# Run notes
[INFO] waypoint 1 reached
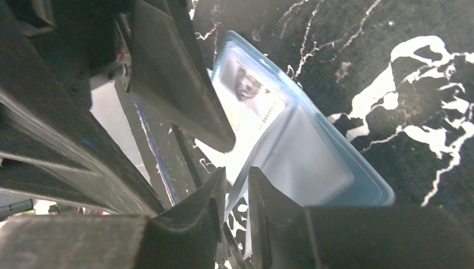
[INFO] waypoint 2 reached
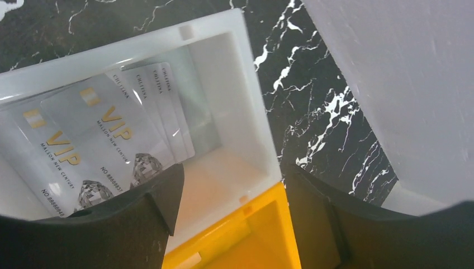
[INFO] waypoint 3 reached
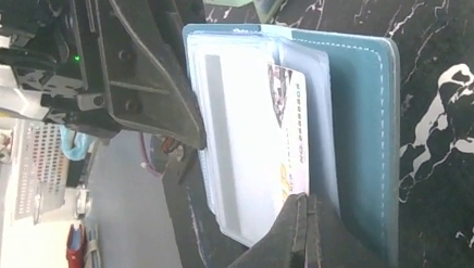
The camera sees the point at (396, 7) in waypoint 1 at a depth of 0.115 m.
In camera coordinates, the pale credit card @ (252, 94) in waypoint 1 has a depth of 0.174 m.
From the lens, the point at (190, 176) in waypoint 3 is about 0.540 m away.
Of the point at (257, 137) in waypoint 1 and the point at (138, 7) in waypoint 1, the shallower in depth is the point at (138, 7) in waypoint 1.
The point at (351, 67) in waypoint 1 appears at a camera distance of 0.135 m.
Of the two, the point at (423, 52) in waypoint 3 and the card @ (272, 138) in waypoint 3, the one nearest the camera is the card @ (272, 138) in waypoint 3.
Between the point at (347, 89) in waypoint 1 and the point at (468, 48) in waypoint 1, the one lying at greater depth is the point at (347, 89) in waypoint 1.
